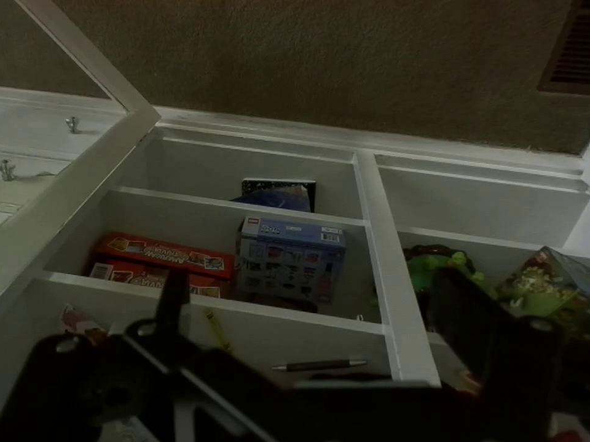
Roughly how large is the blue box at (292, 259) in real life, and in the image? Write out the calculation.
True size ~ 19.7 cm
Edges: (237, 251), (341, 267)
Size in pixels = sqrt((341 - 237)**2 + (267 - 251)**2) = 105 px
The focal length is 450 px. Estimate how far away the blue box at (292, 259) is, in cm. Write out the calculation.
Depth = focal length * true size / size in pixels = 450 * 19.7 / 105 = 84.4 cm
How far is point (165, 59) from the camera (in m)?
1.168
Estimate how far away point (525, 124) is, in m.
1.113
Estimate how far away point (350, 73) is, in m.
1.113
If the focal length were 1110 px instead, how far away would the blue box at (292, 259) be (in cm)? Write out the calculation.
Depth = focal length * true size / size in pixels = 1110 * 19.7 / 105 = 208.3 cm
